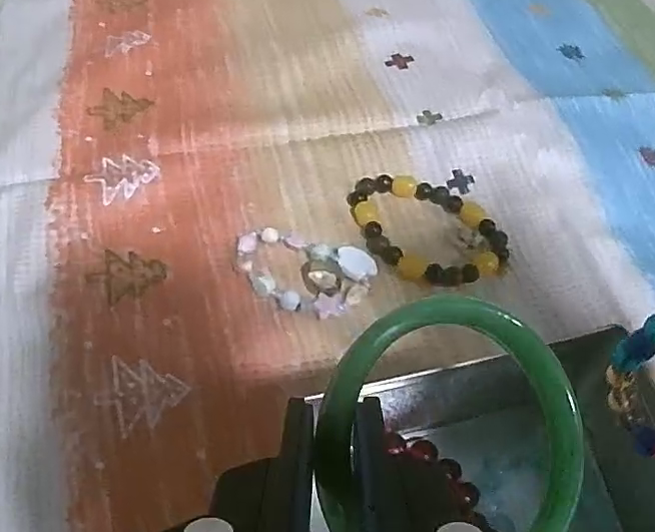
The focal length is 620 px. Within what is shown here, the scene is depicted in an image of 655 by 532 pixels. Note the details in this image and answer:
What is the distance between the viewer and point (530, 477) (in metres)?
0.247

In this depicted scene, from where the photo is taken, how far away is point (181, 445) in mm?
251

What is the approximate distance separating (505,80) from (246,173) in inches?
7.65

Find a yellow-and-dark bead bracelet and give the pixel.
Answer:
(429, 230)

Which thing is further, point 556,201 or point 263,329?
point 556,201

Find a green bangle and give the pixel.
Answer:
(561, 410)

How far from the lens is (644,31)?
1.523 ft

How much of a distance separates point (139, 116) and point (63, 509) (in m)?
0.240

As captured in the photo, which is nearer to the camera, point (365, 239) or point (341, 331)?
point (341, 331)

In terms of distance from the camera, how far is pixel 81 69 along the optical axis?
0.391m

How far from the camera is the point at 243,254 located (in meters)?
0.313

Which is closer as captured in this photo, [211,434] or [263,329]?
[211,434]

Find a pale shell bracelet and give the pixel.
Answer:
[306,272]

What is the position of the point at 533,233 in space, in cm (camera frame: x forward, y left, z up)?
(33.1, -11.5, 1.8)

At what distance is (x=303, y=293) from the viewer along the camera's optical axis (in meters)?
0.303

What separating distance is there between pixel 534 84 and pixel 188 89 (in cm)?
23.6

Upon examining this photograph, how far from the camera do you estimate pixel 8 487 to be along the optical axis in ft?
0.762

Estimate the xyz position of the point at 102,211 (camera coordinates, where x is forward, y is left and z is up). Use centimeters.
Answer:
(32.3, 12.4, 3.0)

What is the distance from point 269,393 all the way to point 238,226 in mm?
96

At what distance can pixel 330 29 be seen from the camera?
427 mm
